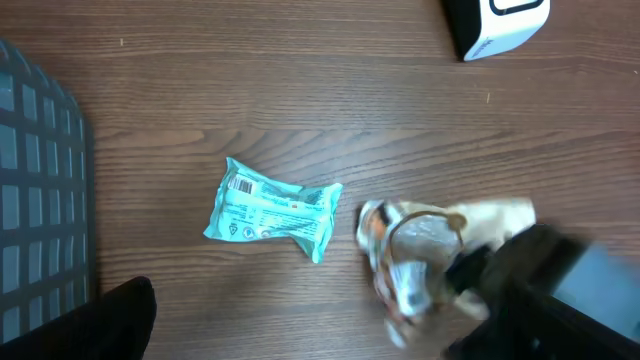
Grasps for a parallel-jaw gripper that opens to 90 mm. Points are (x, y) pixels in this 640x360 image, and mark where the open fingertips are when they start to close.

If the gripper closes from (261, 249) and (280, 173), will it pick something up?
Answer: Yes

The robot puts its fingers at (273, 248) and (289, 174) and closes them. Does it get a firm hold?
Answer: Yes

